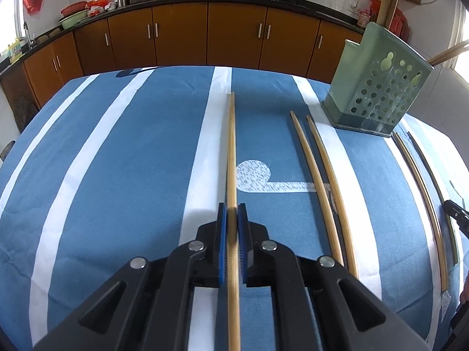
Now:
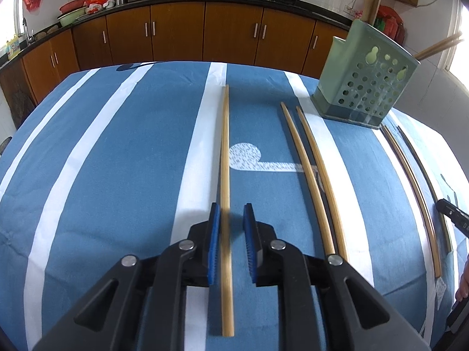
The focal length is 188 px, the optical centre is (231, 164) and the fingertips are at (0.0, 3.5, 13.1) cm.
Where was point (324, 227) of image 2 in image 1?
[336, 250]
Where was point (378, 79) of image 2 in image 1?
[392, 86]
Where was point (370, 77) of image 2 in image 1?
[384, 85]
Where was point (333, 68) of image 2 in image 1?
[345, 73]
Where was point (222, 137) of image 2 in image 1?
[228, 153]
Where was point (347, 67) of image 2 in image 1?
[361, 74]
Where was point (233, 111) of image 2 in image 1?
[239, 122]
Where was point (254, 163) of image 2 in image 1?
[263, 183]
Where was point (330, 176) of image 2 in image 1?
[342, 194]
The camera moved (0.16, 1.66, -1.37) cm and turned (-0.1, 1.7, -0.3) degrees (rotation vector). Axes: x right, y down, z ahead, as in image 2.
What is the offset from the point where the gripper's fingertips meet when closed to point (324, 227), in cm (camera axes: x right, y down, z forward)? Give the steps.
Same point in image 1: (336, 250)
Lens distortion: too large to triangulate
Estimated depth ≈ 13.1 cm
Right of the camera ≈ 7.4 cm
Down from the camera ≈ 5.0 cm
Offset = (right, down, depth) − fingertips = (7.4, 5.0, 13.1) − (0.0, 3.5, 13.1) = (7.4, 1.5, 0.0) cm
Between the fingers? no
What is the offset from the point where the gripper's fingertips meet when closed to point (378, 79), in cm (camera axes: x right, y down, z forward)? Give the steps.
Same point in image 1: (392, 86)
Lens distortion: too large to triangulate
Estimated depth ≈ 17.4 cm
Right of the camera ≈ 19.7 cm
Down from the camera ≈ -11.4 cm
Offset = (right, down, depth) − fingertips = (19.7, -11.4, 17.4) − (0.0, 3.5, 13.1) = (19.7, -14.9, 4.3) cm
Between the fingers? no
